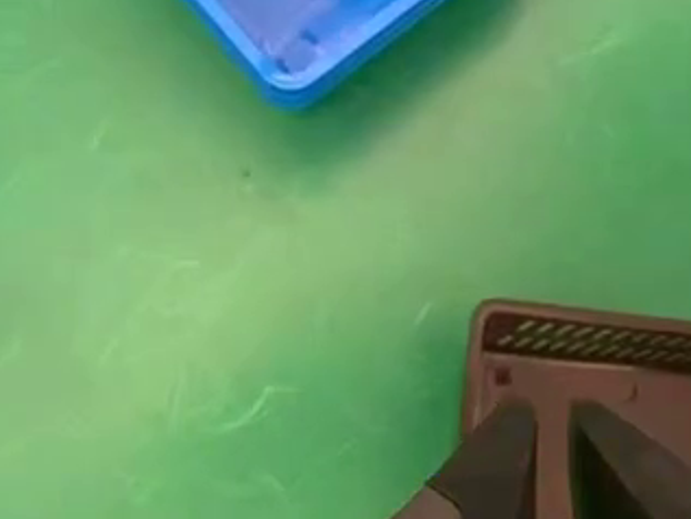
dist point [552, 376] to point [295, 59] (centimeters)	15.0
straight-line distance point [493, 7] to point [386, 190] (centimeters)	8.6
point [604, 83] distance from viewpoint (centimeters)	28.1
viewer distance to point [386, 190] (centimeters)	27.0
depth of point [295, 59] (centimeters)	26.3
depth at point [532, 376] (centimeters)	26.2
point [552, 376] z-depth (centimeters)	26.3
